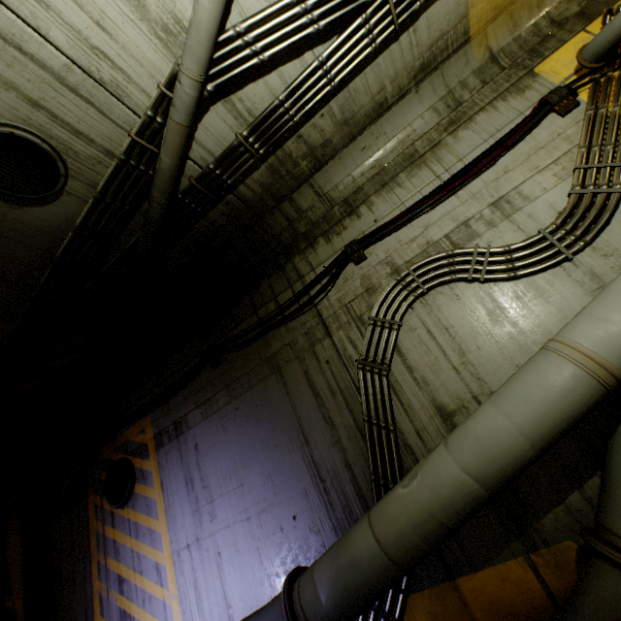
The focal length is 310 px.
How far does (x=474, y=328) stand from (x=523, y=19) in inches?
166

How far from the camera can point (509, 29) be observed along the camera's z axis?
4.18 meters

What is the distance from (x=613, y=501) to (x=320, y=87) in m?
4.86

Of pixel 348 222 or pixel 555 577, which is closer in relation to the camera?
pixel 555 577

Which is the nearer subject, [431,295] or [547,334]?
[547,334]

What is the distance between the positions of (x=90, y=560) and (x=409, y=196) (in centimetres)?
834

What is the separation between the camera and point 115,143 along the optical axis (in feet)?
11.4

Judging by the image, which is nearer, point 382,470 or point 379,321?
point 382,470

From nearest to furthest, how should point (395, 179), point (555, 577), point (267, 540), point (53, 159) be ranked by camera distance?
point (555, 577) < point (53, 159) < point (267, 540) < point (395, 179)

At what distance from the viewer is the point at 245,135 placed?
387cm

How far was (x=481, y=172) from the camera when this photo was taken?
3994mm

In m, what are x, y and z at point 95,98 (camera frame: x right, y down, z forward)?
(-2.15, -2.12, 3.11)

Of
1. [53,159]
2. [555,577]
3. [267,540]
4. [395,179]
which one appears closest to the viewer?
[555,577]

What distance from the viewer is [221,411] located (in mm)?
5098

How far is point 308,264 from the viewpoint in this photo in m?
5.03

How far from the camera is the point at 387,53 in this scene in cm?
388

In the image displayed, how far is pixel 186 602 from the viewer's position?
449 centimetres

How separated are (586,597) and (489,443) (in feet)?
4.26

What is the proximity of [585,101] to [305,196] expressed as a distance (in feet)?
12.1

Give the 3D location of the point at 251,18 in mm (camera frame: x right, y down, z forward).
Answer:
(-565, -2808, 2990)

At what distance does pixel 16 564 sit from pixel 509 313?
421 inches

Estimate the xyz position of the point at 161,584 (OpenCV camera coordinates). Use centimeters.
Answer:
(-229, 422, 478)

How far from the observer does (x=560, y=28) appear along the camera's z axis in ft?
13.3
